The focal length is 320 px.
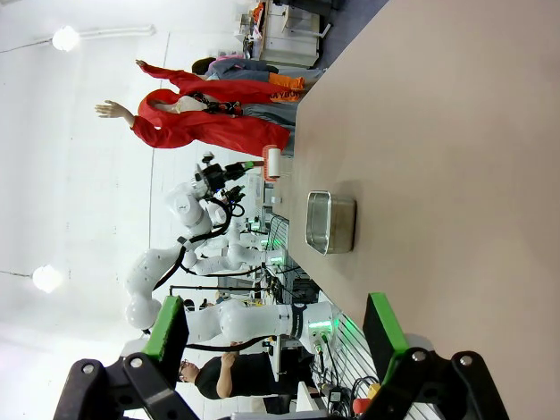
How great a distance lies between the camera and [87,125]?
4.199 metres

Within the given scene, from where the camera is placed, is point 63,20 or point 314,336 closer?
point 314,336

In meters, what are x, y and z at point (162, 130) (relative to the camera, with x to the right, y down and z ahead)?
(-0.639, -0.438, 1.654)

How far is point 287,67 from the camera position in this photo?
449.0cm

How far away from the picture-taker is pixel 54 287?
405.1 centimetres

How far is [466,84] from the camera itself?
0.988 feet

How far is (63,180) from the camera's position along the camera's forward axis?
4.097m

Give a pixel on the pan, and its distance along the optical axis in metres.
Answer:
(330, 222), 0.595 metres

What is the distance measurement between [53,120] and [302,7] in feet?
12.994

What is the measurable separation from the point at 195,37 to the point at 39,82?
2.715 metres

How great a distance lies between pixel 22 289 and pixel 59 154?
7.343 ft

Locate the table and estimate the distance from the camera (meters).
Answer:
(441,130), 0.354 meters

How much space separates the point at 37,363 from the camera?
3.401 metres

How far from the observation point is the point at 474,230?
29.3 centimetres

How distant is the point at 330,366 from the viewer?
1.049 m

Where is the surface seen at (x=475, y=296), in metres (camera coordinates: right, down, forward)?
(0.200, 0.087, 0.280)

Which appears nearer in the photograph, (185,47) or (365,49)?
(365,49)

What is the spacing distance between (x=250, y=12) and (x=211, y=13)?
24.87 inches

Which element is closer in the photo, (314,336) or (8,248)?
(314,336)
